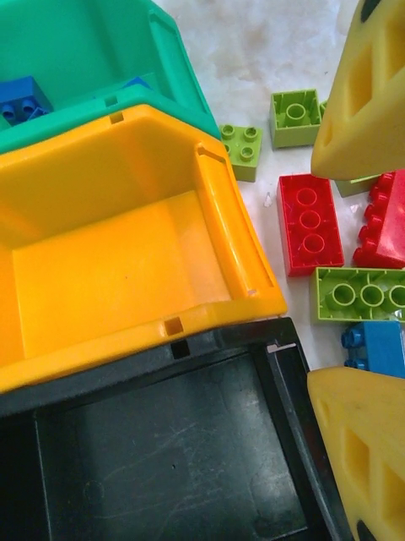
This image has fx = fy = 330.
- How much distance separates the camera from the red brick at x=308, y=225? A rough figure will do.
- Around 0.21 m.
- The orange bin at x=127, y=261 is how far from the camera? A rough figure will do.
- Around 0.23 m.
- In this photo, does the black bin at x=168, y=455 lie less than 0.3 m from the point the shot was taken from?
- Yes.
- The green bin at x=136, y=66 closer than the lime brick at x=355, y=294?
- No.
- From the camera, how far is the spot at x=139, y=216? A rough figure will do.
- Around 0.24 m.
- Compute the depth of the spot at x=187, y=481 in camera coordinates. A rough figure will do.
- Around 0.19 m.
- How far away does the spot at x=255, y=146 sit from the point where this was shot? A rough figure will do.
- Around 0.23 m.
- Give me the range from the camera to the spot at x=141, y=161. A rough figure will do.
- Around 0.20 m.
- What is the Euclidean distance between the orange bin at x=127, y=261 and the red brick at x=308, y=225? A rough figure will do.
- Around 0.12 m.
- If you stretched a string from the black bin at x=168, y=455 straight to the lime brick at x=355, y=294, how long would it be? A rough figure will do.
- Around 0.15 m.
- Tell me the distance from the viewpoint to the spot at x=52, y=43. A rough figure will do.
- Around 0.24 m.
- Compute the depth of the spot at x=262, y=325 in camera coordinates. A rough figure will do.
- Around 0.16 m.
